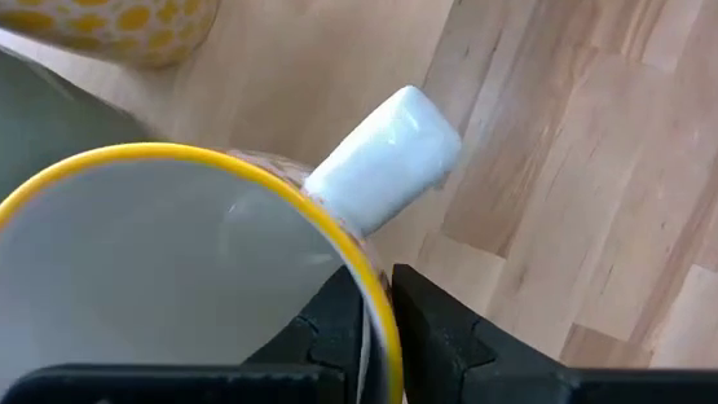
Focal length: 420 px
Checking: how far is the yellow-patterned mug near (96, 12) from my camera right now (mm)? It's roughly 120 millimeters from the lens.
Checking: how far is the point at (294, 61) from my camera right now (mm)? It's roughly 182 millimeters from the lens.
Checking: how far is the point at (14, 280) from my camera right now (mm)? It's roughly 96 millimeters from the lens.
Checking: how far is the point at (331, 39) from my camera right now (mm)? It's roughly 181 millimeters from the lens.
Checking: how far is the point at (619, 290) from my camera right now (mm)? It's roughly 222 millimeters from the lens.
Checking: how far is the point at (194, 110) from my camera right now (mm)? It's roughly 183 millimeters from the lens.
